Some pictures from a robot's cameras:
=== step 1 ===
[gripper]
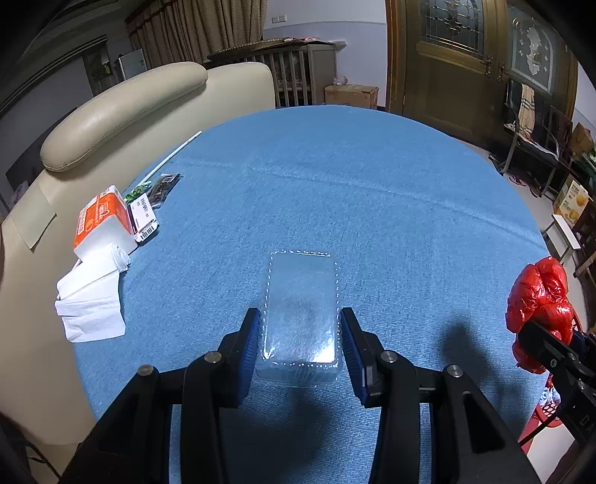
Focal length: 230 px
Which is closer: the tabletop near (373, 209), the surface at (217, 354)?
The surface at (217, 354)
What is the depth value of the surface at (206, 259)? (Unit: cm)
25.3 centimetres
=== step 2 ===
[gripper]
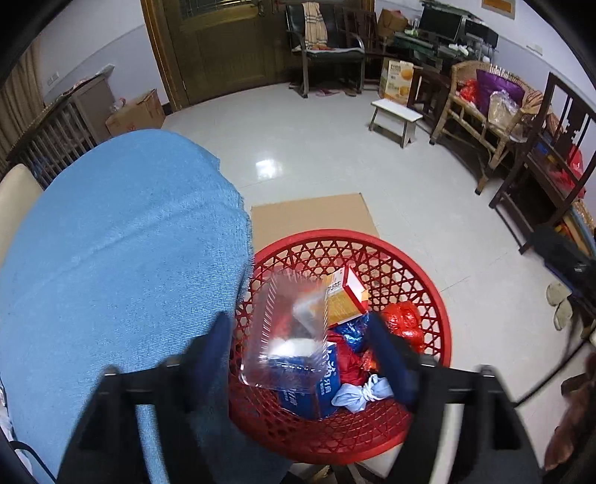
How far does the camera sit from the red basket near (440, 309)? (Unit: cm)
20.2 centimetres
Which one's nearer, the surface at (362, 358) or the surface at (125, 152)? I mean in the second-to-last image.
The surface at (362, 358)
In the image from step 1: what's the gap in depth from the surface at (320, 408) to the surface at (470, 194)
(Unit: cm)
13.6 centimetres
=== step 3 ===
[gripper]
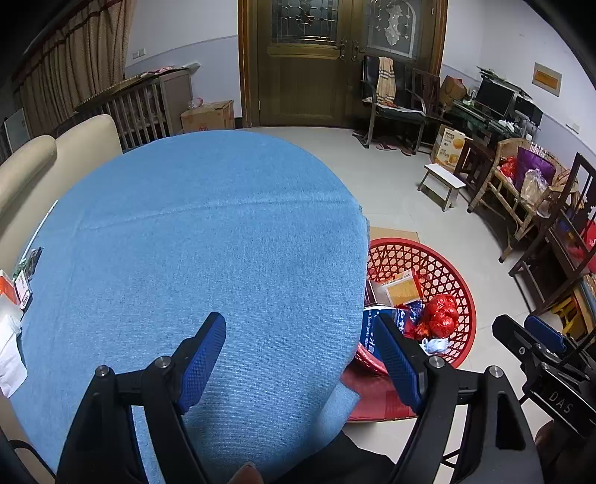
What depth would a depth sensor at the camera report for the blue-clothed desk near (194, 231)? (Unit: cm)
30.1 centimetres
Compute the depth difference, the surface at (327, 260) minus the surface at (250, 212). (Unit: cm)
-5.8 centimetres
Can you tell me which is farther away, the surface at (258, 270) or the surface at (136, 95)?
The surface at (136, 95)
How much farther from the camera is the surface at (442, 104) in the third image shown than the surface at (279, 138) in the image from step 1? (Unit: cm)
136.5 centimetres
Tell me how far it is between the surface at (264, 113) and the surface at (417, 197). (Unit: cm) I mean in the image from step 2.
130.6 centimetres
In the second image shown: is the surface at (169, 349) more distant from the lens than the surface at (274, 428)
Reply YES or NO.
NO
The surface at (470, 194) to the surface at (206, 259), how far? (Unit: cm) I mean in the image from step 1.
40.1 centimetres
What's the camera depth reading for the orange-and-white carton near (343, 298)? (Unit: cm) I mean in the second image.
25.1 centimetres
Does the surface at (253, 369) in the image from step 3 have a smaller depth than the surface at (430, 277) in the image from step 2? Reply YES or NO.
YES
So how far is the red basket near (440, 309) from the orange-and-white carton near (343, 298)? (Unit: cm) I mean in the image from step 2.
11.0 centimetres
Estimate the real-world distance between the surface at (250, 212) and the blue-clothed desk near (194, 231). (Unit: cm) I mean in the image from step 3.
8.7 centimetres
